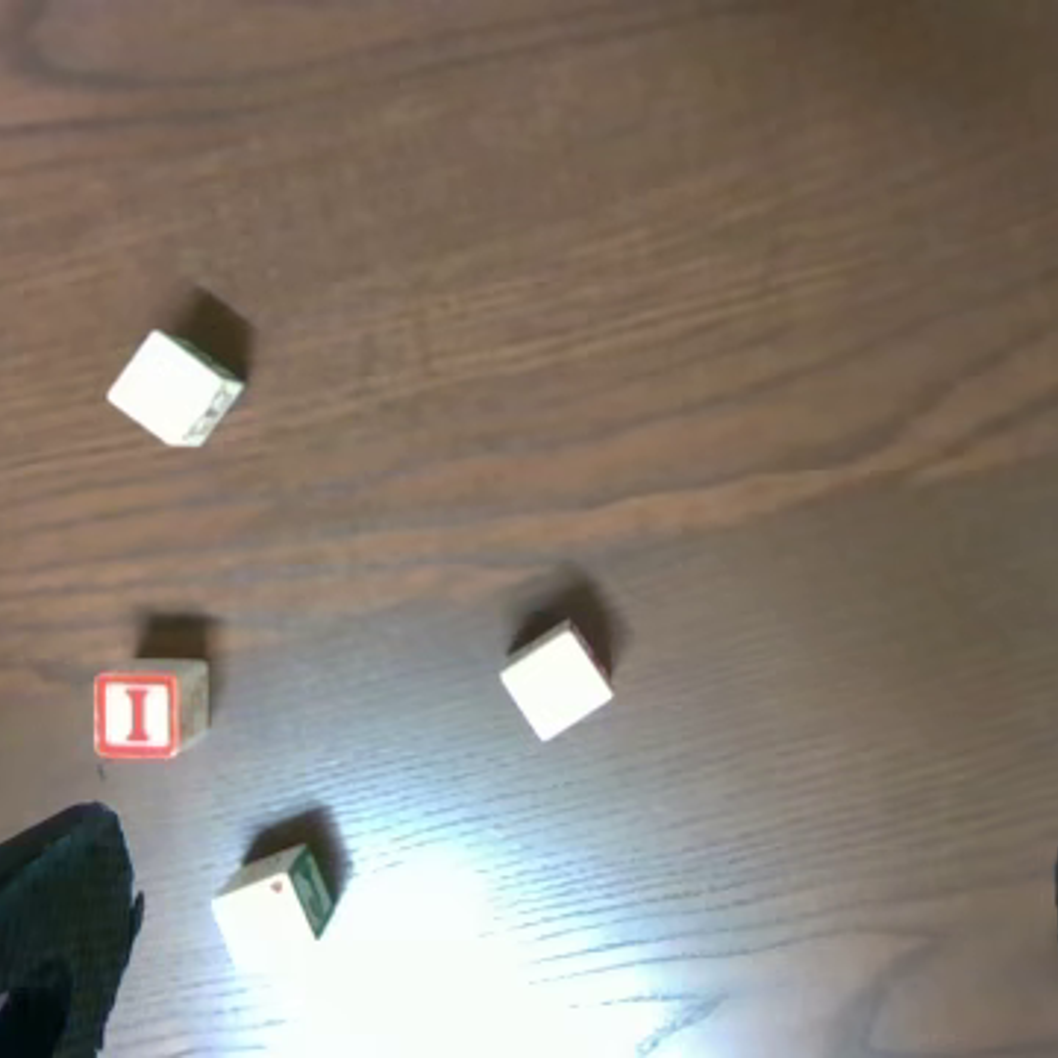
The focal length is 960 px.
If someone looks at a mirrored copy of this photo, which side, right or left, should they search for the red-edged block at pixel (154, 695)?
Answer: Right.
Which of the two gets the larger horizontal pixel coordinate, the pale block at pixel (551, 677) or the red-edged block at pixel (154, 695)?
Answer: The pale block.
